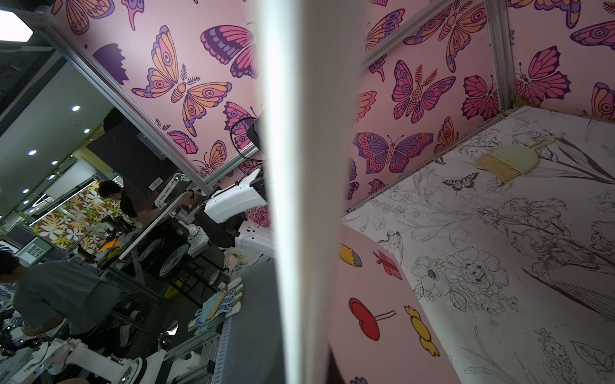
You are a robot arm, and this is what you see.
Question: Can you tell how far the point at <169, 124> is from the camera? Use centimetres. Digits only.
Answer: 68.8

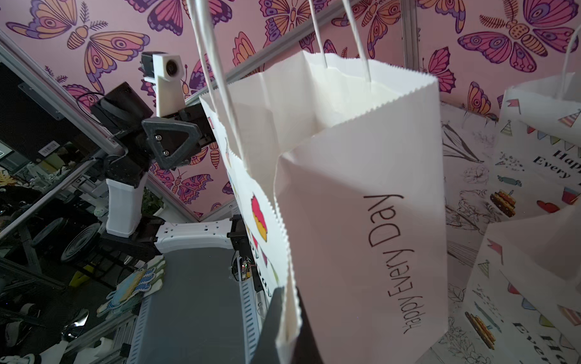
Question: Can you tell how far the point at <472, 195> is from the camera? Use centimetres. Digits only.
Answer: 51.4

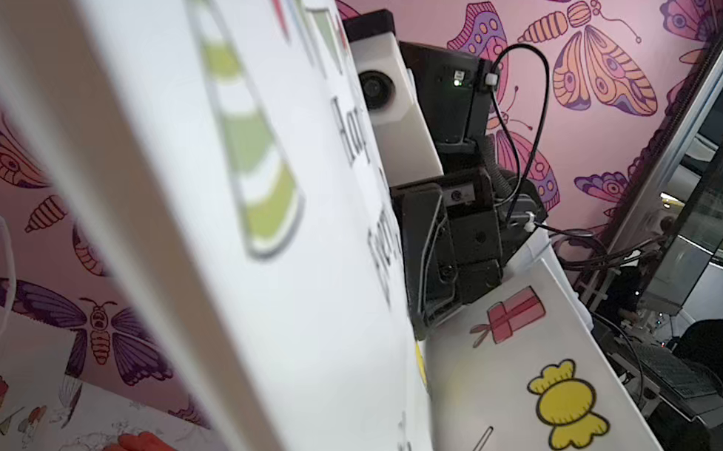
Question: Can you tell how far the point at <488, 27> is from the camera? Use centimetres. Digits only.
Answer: 69.9

